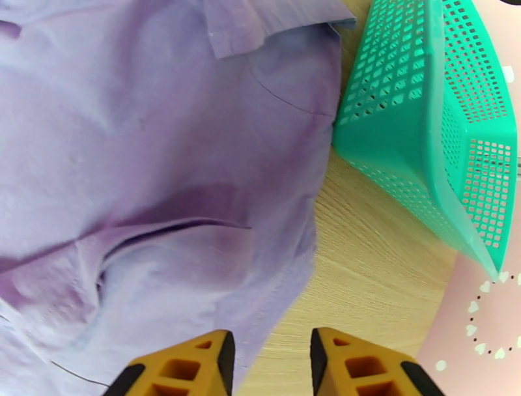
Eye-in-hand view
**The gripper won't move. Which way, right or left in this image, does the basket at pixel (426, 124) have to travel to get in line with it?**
left

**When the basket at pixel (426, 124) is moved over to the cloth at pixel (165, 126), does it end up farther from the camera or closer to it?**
farther

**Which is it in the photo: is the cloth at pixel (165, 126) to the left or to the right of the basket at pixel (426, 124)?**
left

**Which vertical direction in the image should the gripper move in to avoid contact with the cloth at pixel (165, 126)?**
down

